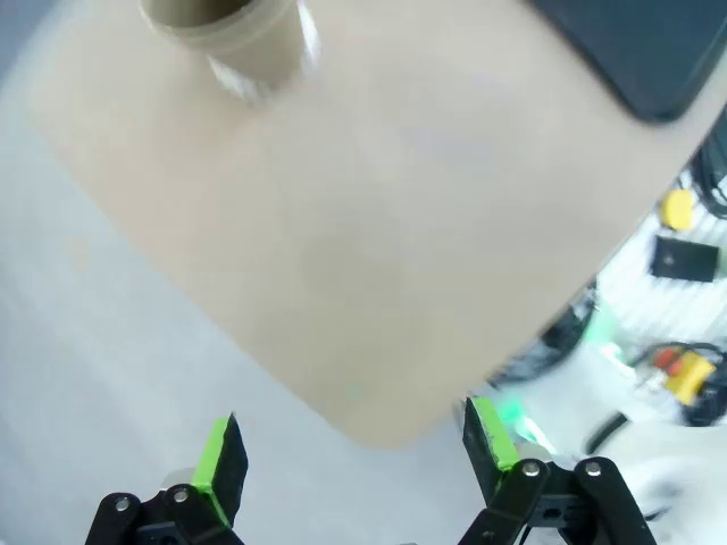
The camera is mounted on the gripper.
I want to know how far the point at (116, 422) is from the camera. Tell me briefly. Estimated at 1142mm.
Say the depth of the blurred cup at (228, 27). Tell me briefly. I'd say 166mm.
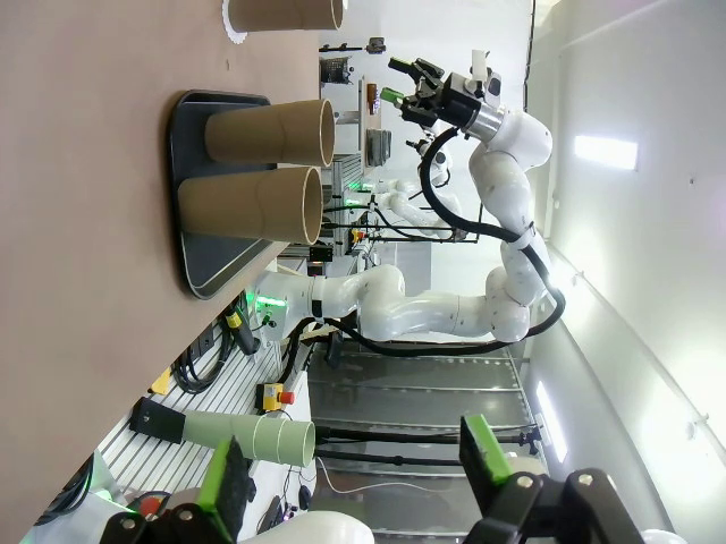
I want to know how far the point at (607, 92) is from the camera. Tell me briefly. Estimated at 2751mm.
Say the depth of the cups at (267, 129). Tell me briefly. I'd say 448mm.
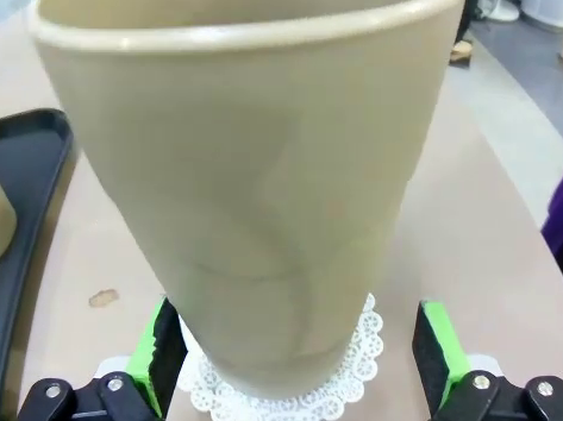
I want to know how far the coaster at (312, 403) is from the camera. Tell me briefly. Estimated at 167mm.
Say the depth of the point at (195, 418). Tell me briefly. I'd say 166mm.
